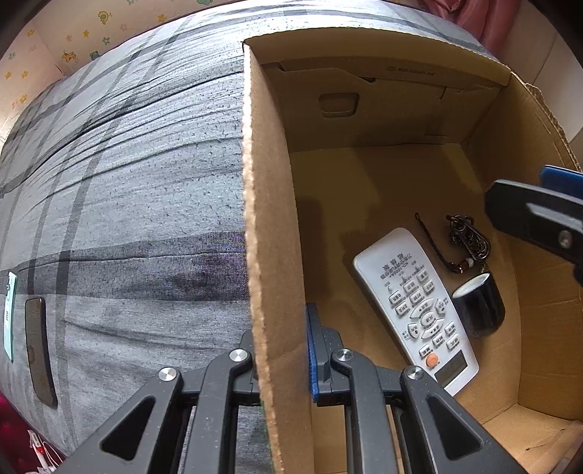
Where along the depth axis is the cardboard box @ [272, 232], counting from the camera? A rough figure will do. 3 in.
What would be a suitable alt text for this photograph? A robotic or hand-held gripper at the side of an open cardboard box containing a white remote control and a small dark object with a cord.
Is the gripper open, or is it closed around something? The gripper's dark jaws appear to be closed on the side wall of the box.
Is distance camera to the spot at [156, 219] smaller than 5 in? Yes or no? no
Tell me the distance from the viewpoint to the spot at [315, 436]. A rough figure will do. 5 in or so.
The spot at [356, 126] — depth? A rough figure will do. 7 in.
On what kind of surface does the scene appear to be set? The scene is set on a surface covered with grey, striped fabric.
